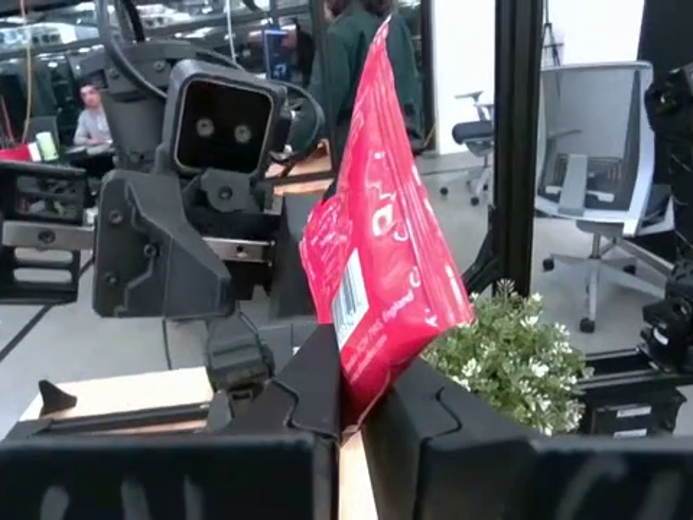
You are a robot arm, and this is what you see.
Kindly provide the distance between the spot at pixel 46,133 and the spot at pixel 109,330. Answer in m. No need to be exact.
2.0 m

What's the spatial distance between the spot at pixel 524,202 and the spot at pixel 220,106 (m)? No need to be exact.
0.4 m

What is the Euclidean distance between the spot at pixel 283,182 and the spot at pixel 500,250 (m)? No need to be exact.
1.4 m

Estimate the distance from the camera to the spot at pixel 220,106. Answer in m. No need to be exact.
0.2 m

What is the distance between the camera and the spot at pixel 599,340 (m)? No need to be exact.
2.1 m

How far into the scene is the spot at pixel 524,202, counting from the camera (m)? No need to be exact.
0.5 m

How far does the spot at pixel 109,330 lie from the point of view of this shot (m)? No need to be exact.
2.5 m

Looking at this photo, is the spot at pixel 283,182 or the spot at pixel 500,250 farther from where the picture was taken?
the spot at pixel 283,182

